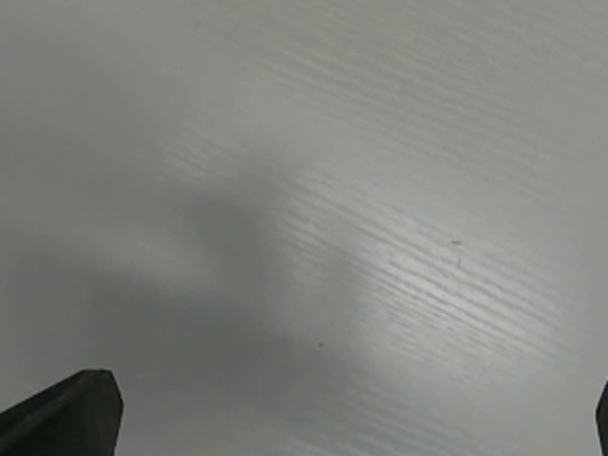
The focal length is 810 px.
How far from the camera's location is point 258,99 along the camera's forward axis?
294 mm

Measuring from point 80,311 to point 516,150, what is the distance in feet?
0.56

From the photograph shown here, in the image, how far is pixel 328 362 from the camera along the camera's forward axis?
29.8cm

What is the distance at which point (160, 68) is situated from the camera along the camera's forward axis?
291 mm

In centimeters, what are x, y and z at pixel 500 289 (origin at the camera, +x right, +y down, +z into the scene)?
(7.5, 2.3, 30.2)

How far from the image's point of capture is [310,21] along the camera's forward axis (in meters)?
0.29

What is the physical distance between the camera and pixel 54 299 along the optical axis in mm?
290

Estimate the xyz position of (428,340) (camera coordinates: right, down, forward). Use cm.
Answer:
(4.7, 4.3, 30.0)

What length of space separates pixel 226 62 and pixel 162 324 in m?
0.10

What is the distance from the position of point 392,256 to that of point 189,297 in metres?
0.07

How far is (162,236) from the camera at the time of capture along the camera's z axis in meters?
0.29

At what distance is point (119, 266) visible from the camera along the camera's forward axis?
292 millimetres

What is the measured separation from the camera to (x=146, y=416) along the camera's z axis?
11.55 inches

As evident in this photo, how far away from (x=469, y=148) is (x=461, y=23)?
4.6 cm

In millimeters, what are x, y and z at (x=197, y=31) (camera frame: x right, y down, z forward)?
(-37, -69, 292)

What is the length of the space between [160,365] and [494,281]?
0.419 ft

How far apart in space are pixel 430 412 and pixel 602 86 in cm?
14.0

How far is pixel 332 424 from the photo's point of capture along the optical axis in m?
0.30
